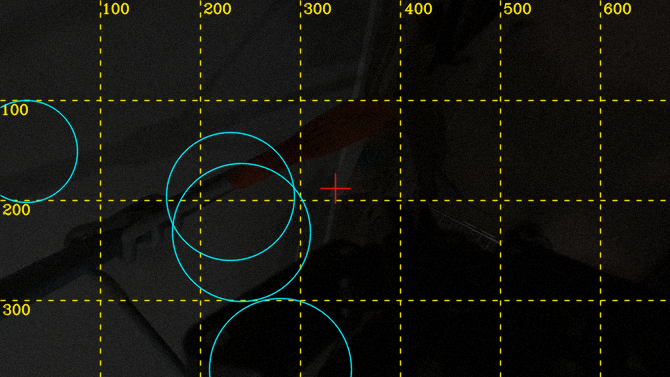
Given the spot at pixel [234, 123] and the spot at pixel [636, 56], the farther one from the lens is the spot at pixel [636, 56].
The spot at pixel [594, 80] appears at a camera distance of 1.071 m.
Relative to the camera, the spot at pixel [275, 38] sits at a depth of 0.769 m.
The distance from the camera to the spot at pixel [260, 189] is 0.926 m.
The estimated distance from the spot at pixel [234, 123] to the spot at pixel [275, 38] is 0.189 m.
